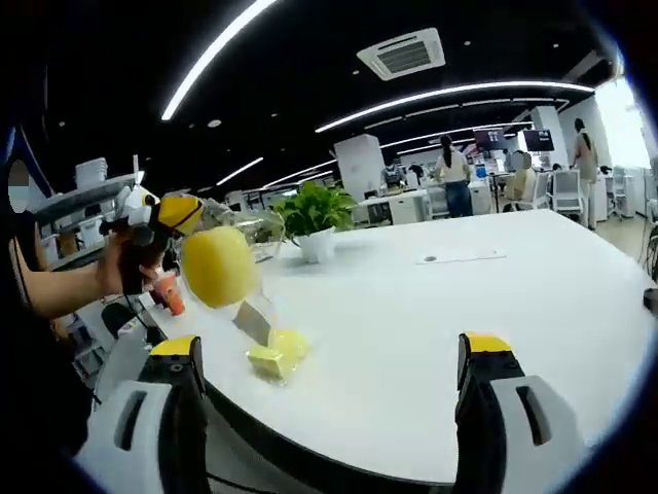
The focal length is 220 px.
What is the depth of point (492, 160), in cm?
246.1
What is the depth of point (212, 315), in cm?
58.9
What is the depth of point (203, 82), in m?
1.73
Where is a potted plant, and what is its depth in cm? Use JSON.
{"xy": [321, 210], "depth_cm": 82.1}
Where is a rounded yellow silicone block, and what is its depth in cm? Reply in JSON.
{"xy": [220, 272], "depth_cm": 15.9}
